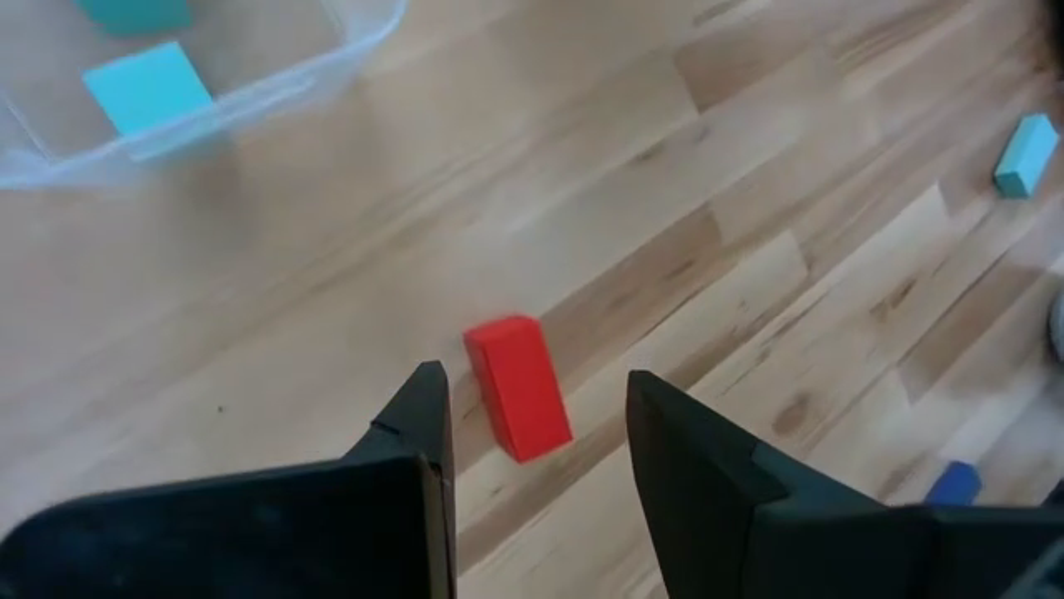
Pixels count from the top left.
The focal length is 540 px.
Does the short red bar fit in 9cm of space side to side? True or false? True.
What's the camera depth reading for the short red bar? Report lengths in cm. About 24.4cm.
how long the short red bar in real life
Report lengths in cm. About 6.6cm.
